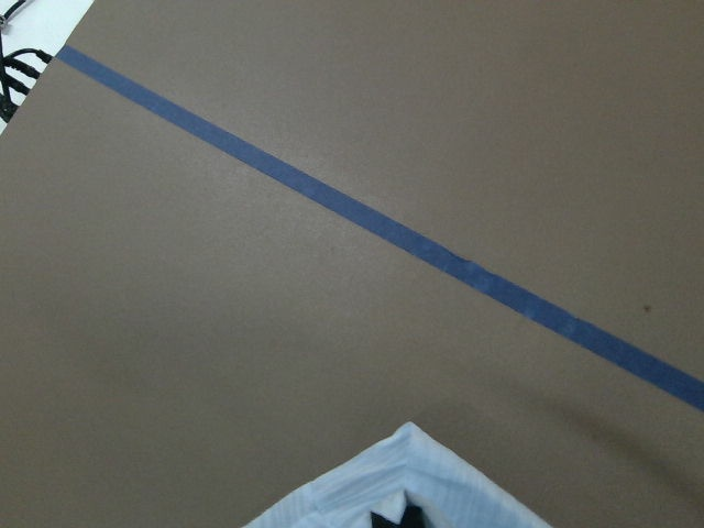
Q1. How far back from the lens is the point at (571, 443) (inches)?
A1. ~7.8in

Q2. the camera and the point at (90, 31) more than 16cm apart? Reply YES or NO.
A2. YES

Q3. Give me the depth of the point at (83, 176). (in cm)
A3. ~28.6cm

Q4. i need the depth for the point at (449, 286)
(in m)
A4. ~0.225m

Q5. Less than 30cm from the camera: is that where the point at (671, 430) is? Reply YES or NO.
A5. YES

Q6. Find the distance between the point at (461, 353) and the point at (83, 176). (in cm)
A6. ~22.7cm

